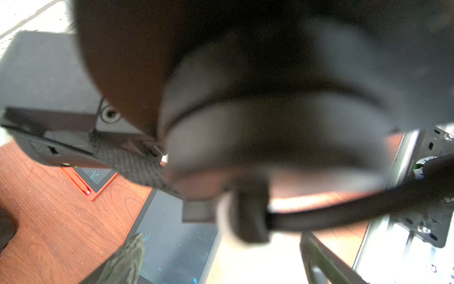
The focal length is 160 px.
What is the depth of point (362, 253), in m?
0.239
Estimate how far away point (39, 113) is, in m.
0.075
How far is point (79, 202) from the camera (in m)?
0.267
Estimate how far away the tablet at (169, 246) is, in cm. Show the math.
True span ≈ 13.8 cm
Opposite edges: (130, 228), (211, 265)
Apparent span = √((211 − 130)² + (265 − 228)²) = 89 px
Depth = focal length × true span ÷ apparent span = 160 × 13.8 ÷ 89 = 24.8 cm
